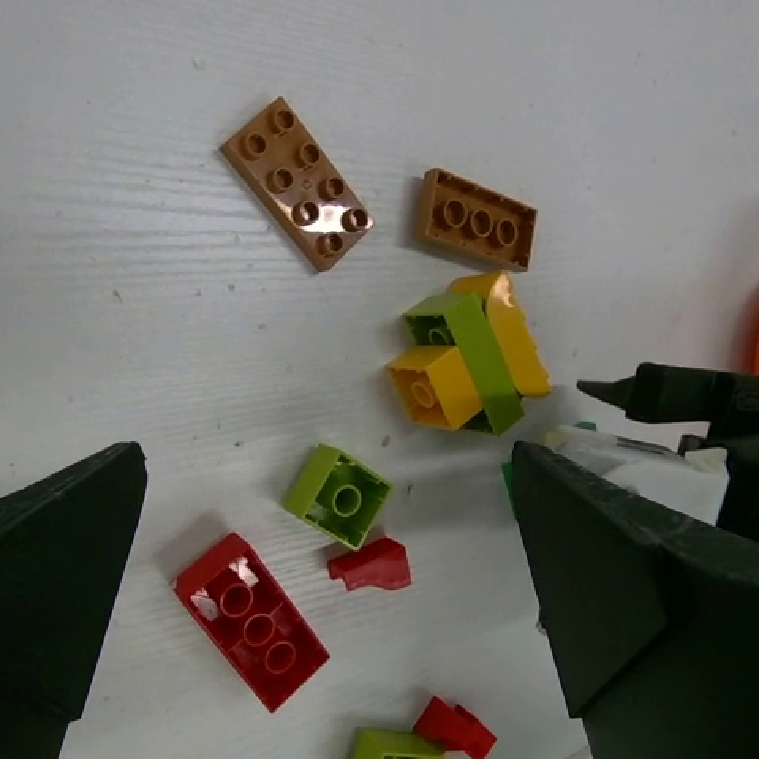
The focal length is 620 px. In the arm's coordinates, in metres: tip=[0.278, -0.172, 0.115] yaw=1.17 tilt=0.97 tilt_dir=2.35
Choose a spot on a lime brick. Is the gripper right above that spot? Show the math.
Lime brick: at (337, 495)
Where the gripper would land: (203, 425)
Offset right in the image ≈ 0.054 m
Offset up in the image ≈ -0.032 m
Image right, in the arm's axes = (cos(yaw), sin(yaw)) = (cos(1.17), sin(1.17)) = (0.390, 0.921)
Image up, in the arm's axes = (-sin(yaw), cos(yaw)) = (-0.921, 0.390)
Move = offset right * image right + offset up * image up = 0.054 * (0.390, 0.921) + (-0.032) * (-0.921, 0.390) = (0.051, 0.037) m
New position = tip + move = (0.278, -0.172) + (0.051, 0.037) = (0.329, -0.135) m
Distance to move = sqrt(0.051^2 + 0.037^2) = 0.063 m
Lined up (within 0.02 m)? 0.063 >= 0.02, so no
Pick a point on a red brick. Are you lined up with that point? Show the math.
Red brick: at (252, 620)
Where the gripper would land: (203, 425)
Offset right in the image ≈ 0.014 m
Offset up in the image ≈ -0.076 m
Image right, in the arm's axes = (cos(yaw), sin(yaw)) = (cos(1.17), sin(1.17)) = (0.390, 0.921)
Image up, in the arm's axes = (-sin(yaw), cos(yaw)) = (-0.921, 0.390)
Move = offset right * image right + offset up * image up = 0.014 * (0.390, 0.921) + (-0.076) * (-0.921, 0.390) = (0.075, -0.017) m
New position = tip + move = (0.278, -0.172) + (0.075, -0.017) = (0.353, -0.189) m
Distance to move = sqrt(0.075^2 + (-0.017)^2) = 0.077 m
Lined up (within 0.02 m)? 0.077 >= 0.02, so no
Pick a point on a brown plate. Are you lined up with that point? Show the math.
Brown plate: at (296, 182)
Where the gripper would land: (203, 425)
Offset right in the image ≈ 0.035 m
Offset up in the image ≈ 0.096 m
Image right, in the arm's axes = (cos(yaw), sin(yaw)) = (cos(1.17), sin(1.17)) = (0.390, 0.921)
Image up, in the arm's axes = (-sin(yaw), cos(yaw)) = (-0.921, 0.390)
Move = offset right * image right + offset up * image up = 0.035 * (0.390, 0.921) + 0.096 * (-0.921, 0.390) = (-0.075, 0.070) m
New position = tip + move = (0.278, -0.172) + (-0.075, 0.070) = (0.203, -0.102) m
Distance to move = sqrt((-0.075)^2 + 0.070^2) = 0.103 m
Lined up (within 0.02 m)? 0.103 >= 0.02, so no
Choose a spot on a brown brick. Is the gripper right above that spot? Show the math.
Brown brick: at (476, 219)
Where the gripper would land: (203, 425)
Offset right in the image ≈ 0.130 m
Offset up in the image ≈ 0.093 m
Image right, in the arm's axes = (cos(yaw), sin(yaw)) = (cos(1.17), sin(1.17)) = (0.390, 0.921)
Image up, in the arm's axes = (-sin(yaw), cos(yaw)) = (-0.921, 0.390)
Move = offset right * image right + offset up * image up = 0.130 * (0.390, 0.921) + 0.093 * (-0.921, 0.390) = (-0.035, 0.156) m
New position = tip + move = (0.278, -0.172) + (-0.035, 0.156) = (0.243, -0.016) m
Distance to move = sqrt((-0.035)^2 + 0.156^2) = 0.160 m
Lined up (within 0.02 m)? 0.160 >= 0.02, so no
